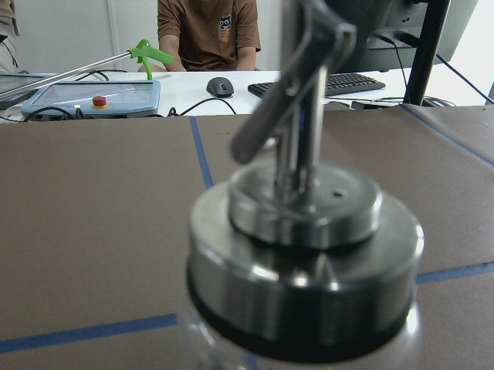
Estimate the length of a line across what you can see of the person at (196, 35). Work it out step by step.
Physical span ≈ 45.6 cm
Endpoints: (157, 35), (258, 35)
Span in pixels = 258 − 157 = 101 px
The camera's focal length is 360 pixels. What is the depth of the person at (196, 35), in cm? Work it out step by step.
Distance = focal length × physical span / span in pixels = 360 × 45.6 / 101 = 162.5 cm
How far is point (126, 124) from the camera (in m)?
0.556
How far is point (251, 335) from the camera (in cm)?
15.1
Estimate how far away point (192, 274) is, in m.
0.168
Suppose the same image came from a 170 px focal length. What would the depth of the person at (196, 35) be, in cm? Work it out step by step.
Distance = focal length × physical span / span in pixels = 170 × 45.6 / 101 = 76.8 cm
